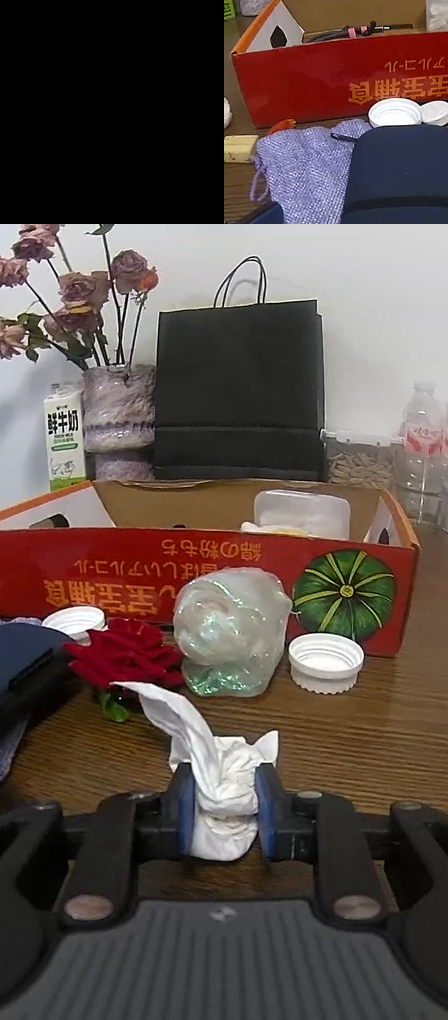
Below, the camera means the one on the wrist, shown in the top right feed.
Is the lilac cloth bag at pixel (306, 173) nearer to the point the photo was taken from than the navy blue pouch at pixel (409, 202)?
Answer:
no
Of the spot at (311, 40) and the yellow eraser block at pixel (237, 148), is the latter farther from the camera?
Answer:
no
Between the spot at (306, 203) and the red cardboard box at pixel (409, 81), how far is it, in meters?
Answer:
Roughly 0.130 m.
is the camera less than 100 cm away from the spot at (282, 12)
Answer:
yes
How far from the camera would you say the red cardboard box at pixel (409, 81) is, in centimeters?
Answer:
I'd say 24.6 cm.
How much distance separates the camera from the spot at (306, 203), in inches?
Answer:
That's 6.9 in.
